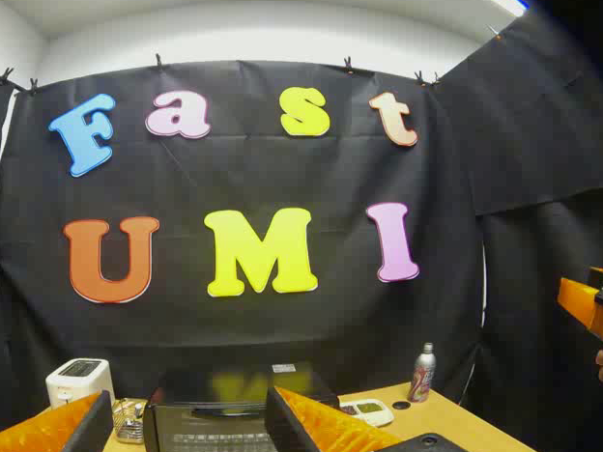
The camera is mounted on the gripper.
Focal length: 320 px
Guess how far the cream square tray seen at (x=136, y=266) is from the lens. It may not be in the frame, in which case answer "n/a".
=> n/a
